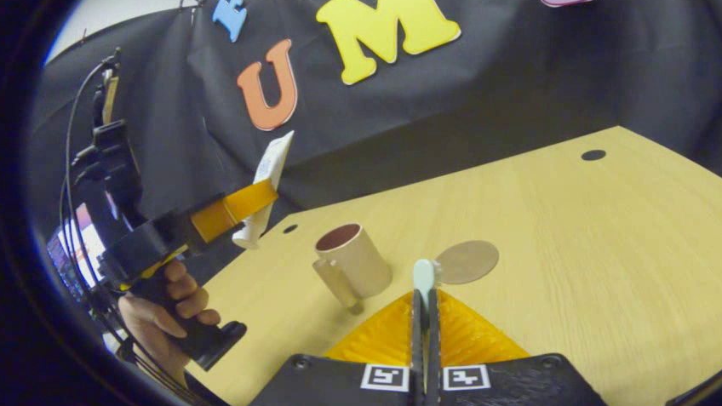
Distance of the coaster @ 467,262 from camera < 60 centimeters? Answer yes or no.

yes

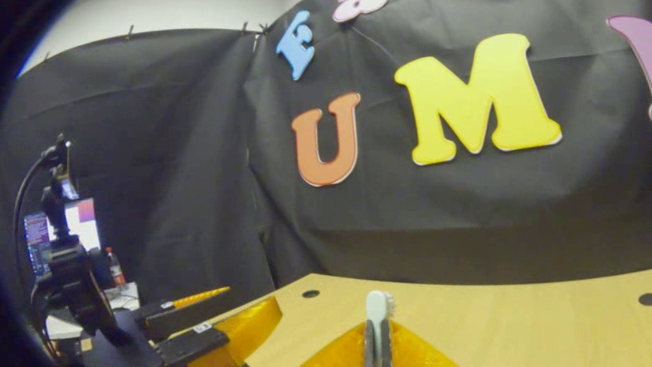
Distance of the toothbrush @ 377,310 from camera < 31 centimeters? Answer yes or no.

yes

